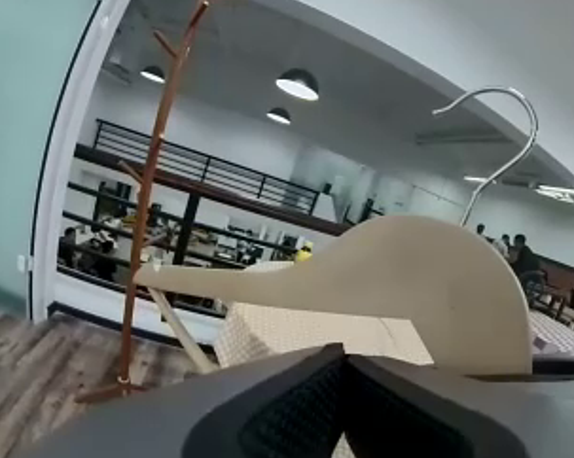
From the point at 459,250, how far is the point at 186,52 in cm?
98.0

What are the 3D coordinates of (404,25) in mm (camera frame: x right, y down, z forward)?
(737, -1367, 1529)

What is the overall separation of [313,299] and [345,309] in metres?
0.020

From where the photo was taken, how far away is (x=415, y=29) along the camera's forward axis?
1.543m

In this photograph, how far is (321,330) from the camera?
95.1 cm

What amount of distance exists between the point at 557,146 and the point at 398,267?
3.201 meters

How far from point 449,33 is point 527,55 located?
0.943 m

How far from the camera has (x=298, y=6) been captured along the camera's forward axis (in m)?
1.460

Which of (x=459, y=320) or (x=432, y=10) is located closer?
(x=459, y=320)

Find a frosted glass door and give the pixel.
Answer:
[2,91]

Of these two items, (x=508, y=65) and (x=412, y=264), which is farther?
(x=508, y=65)

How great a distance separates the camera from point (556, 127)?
6.214ft

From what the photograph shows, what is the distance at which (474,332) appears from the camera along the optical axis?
10.1 cm

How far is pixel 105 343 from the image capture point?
1569mm

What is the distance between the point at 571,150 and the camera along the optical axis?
197.3 cm

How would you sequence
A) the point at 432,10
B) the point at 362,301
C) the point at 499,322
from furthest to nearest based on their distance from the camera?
1. the point at 432,10
2. the point at 362,301
3. the point at 499,322

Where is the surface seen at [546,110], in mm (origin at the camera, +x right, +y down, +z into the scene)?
(2361, -1094, 1842)

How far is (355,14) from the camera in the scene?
146.7 centimetres
